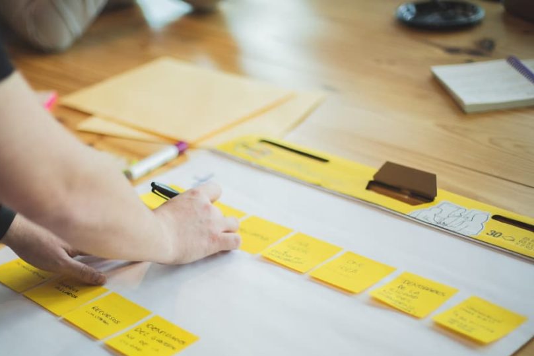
Along the camera's viewing axis, the yellow sticky note at column 480, row 320 is 1.071 m out.
